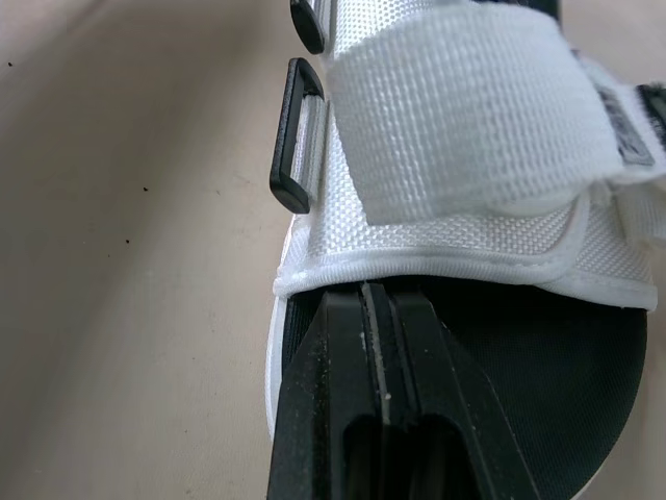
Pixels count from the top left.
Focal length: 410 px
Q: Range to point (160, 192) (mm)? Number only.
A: 157
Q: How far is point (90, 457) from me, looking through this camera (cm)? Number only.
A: 10.7
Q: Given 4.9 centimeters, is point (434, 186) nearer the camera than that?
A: No
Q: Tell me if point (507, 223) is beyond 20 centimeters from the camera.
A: No
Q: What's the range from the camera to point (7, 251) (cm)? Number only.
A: 13.6
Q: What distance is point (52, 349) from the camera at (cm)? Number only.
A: 12.1
